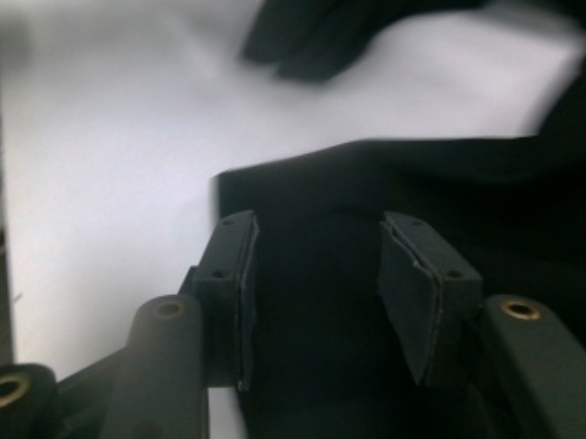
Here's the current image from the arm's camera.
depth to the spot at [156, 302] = 7.1 cm
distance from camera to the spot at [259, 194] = 16.4 cm
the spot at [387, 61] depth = 18.9 cm
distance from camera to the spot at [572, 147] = 16.3 cm
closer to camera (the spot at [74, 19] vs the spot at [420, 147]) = the spot at [420, 147]
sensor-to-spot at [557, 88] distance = 18.0 cm
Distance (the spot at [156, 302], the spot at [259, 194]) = 9.7 cm
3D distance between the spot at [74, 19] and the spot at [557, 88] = 26.2 cm
